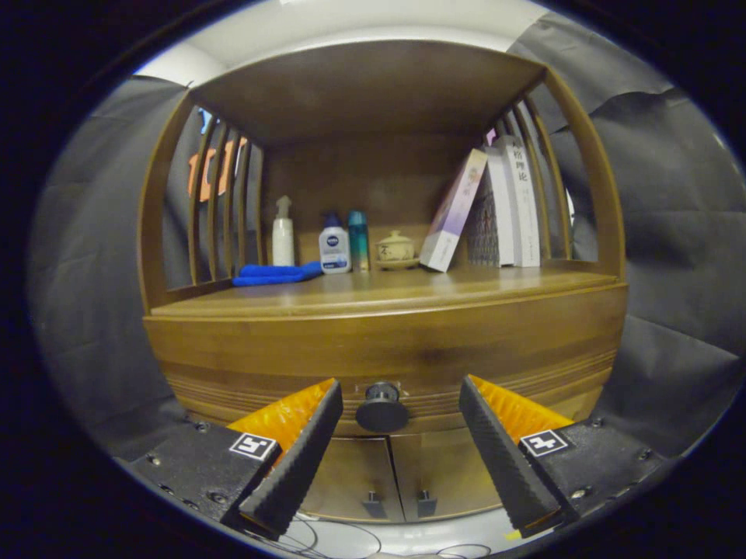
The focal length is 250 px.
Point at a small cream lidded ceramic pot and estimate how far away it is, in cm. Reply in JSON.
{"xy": [394, 250], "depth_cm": 45.5}
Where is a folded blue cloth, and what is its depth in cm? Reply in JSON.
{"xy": [276, 273], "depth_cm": 40.5}
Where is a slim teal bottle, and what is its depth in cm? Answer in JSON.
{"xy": [358, 241], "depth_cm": 49.2}
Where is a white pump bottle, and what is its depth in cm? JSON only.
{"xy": [284, 235], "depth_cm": 46.2}
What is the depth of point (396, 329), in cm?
17.8
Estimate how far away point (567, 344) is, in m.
0.190
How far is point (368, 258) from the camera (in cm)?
50.7
